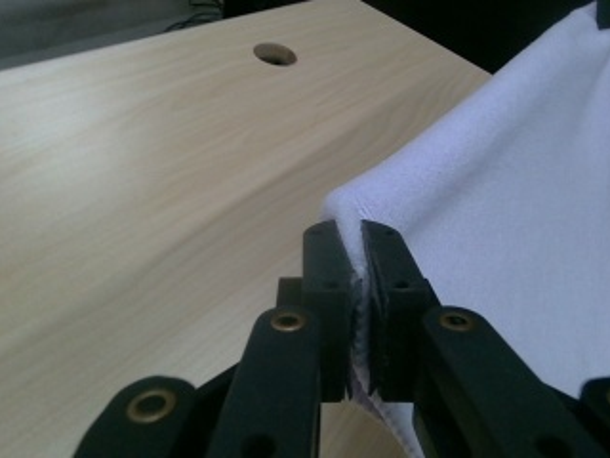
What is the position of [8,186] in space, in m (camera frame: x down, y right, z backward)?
(-0.028, -0.194, -0.269)

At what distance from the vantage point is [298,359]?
61mm

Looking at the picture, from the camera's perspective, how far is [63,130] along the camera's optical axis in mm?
311

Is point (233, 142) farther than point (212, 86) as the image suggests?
No

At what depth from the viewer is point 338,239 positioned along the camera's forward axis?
3.88 inches

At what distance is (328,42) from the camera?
50.8cm

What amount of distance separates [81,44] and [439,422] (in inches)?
70.05

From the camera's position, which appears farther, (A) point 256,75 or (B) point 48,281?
(A) point 256,75

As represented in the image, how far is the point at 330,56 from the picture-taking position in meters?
0.487

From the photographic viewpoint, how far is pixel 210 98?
1.244 feet

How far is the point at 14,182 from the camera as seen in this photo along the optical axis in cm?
27.1

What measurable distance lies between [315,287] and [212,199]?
236 mm

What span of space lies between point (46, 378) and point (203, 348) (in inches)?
3.00

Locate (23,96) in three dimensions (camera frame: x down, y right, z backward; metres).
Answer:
(-0.105, -0.223, -0.325)

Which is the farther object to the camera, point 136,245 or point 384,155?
point 384,155

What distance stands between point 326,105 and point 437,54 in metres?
0.249

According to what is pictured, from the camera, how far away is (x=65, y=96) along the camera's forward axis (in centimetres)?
33.6

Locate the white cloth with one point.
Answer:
(532, 218)
